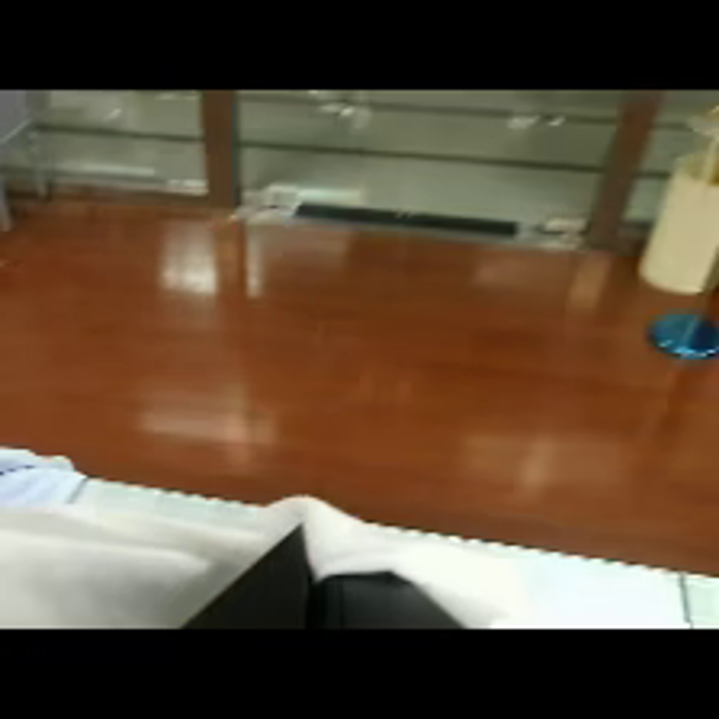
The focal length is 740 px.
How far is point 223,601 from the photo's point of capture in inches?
5.60
